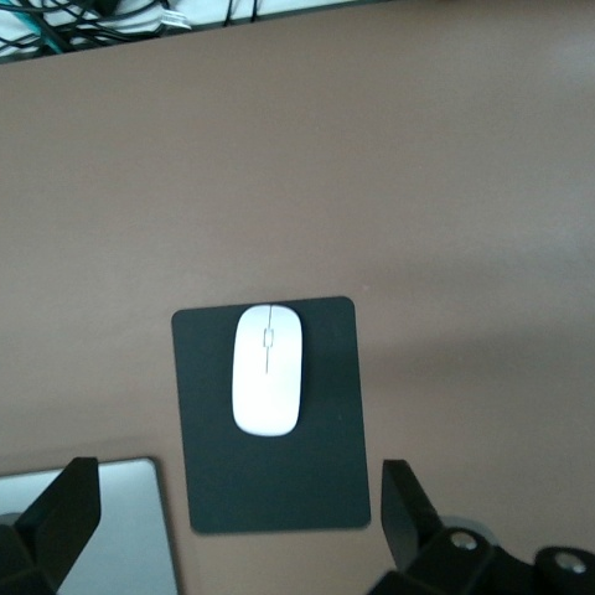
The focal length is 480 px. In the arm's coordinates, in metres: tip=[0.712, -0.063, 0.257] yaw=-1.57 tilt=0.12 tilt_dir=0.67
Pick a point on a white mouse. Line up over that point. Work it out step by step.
White mouse: at (268, 347)
Where the gripper would land: (280, 379)
Offset right in the picture ≈ -0.009 m
Offset up in the picture ≈ 0.027 m
Picture right, in the arm's axes = (cos(yaw), sin(yaw)) = (cos(-1.57), sin(-1.57)) = (0.001, -1.000)
Picture up, in the arm's axes = (-sin(yaw), cos(yaw)) = (1.000, 0.001)
Move = offset right × picture right + offset up × picture up = -0.009 × (0.001, -1.000) + 0.027 × (1.000, 0.001) = (0.027, 0.009) m
New position = tip + move = (0.712, -0.063) + (0.027, 0.009) = (0.739, -0.054) m
Distance to move = √(0.027² + 0.009²) = 0.028 m
Lined up already (within 0.02 m)? 0.028 ≥ 0.02, so no
